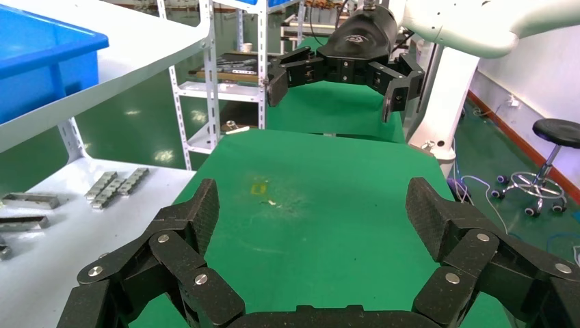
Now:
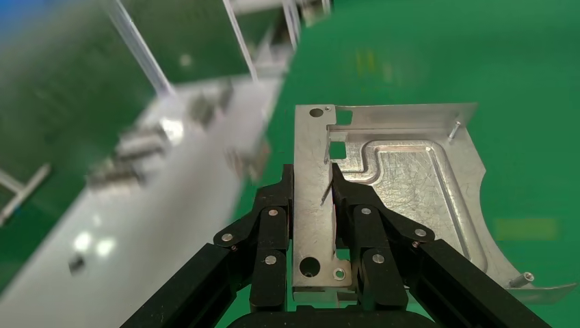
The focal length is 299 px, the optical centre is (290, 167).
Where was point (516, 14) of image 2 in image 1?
[351, 178]
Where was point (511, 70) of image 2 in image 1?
[333, 225]
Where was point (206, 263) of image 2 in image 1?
on the gripper
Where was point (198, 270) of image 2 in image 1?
on the gripper
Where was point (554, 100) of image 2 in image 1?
[351, 257]
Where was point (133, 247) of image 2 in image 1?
out of view
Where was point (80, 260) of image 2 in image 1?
out of view
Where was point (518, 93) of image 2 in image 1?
[331, 246]
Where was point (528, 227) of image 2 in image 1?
out of view
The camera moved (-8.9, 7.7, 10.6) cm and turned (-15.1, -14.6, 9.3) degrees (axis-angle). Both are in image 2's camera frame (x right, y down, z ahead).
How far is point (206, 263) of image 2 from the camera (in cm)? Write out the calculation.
In image 1: it moves with the camera, so can't triangulate
Depth ≈ 9.6 cm
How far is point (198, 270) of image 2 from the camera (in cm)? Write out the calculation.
In image 1: it moves with the camera, so can't triangulate
Depth ≈ 9.3 cm
